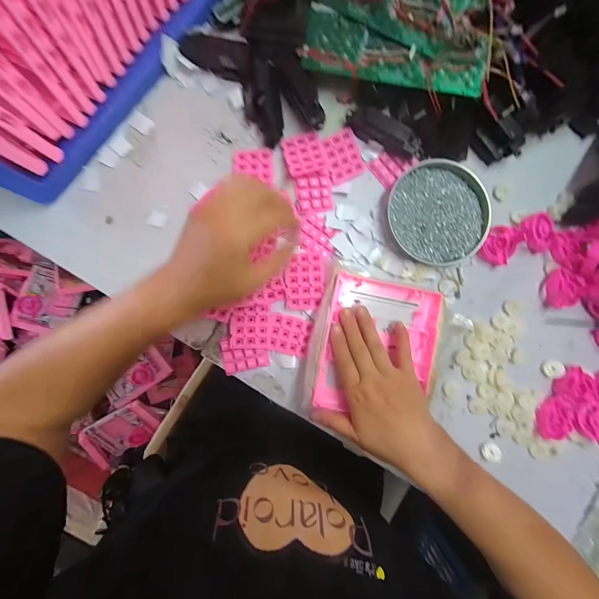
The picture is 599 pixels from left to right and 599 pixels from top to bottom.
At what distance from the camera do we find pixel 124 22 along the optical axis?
0.948 ft

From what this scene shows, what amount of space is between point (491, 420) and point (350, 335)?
0.812 feet

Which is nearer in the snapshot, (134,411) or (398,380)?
(398,380)

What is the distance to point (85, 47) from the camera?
0.272 metres

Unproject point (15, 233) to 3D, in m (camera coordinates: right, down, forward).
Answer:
(-0.360, -0.084, 0.325)

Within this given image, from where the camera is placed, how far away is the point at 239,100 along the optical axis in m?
0.340

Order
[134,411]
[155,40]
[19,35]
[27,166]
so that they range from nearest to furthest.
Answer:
[19,35] → [27,166] → [155,40] → [134,411]

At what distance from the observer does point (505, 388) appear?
35.4 centimetres

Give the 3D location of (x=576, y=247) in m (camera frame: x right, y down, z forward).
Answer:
(0.375, -0.071, 0.347)

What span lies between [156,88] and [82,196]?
0.173 meters

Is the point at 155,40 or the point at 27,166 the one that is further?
the point at 155,40

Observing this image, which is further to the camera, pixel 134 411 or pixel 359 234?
pixel 134 411

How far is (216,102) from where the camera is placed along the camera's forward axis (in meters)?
0.343

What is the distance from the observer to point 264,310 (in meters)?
0.334

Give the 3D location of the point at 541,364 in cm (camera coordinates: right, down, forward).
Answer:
(34.3, 9.2, 36.3)

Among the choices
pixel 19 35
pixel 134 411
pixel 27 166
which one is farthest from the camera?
pixel 134 411

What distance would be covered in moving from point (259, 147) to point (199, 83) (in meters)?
0.120

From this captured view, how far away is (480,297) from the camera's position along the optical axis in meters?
0.360

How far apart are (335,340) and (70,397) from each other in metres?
0.260

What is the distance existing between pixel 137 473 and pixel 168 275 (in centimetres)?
38.2

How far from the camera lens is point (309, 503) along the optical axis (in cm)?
23.3

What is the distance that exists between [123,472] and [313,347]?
1.264 feet

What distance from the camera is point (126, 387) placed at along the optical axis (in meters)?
0.656
